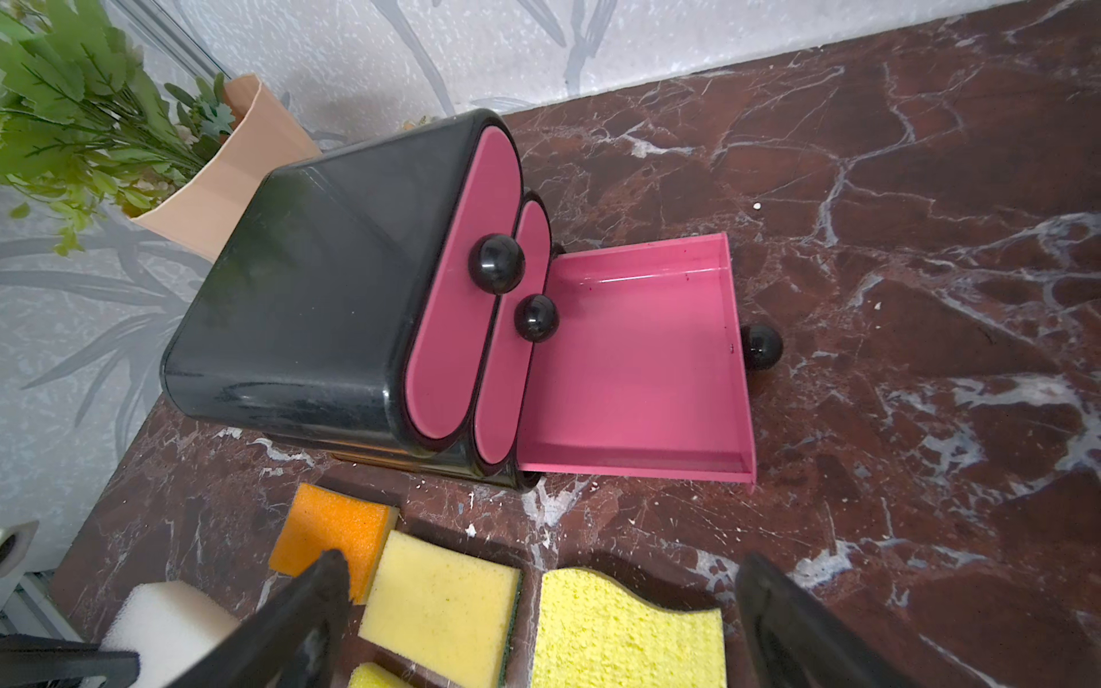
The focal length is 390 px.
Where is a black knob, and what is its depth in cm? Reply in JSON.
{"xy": [495, 254], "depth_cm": 20.2}
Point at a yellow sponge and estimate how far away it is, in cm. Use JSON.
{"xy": [609, 638], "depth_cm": 23.0}
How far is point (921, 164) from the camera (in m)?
0.298
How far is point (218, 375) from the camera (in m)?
0.214
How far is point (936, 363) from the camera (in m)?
0.244
